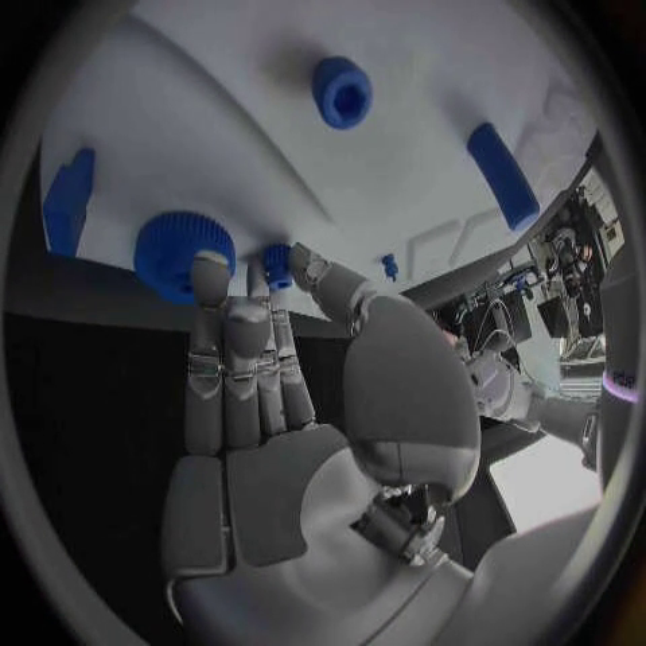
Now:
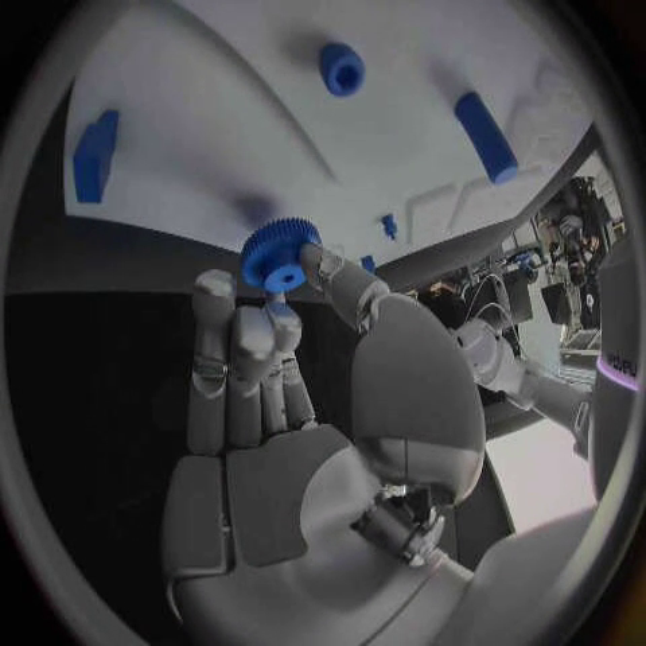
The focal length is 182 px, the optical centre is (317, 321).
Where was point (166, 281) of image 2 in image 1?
[157, 311]
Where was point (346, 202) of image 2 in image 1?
[343, 242]
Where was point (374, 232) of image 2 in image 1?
[375, 272]
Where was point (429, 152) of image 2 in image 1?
[434, 189]
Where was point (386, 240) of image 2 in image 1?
[387, 280]
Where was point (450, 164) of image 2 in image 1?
[454, 201]
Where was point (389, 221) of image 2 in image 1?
[390, 261]
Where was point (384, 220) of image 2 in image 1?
[384, 260]
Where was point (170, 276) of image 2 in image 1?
[161, 306]
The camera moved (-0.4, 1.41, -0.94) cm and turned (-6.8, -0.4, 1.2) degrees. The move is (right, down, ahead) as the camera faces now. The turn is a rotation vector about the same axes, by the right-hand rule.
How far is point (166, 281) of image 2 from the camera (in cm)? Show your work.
In image 1: (157, 311)
Lens distortion: too large to triangulate
Estimated depth ≈ 18.0 cm
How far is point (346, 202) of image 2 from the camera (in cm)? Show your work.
In image 1: (343, 242)
Lens distortion: too large to triangulate
Estimated depth ≈ 14.0 cm
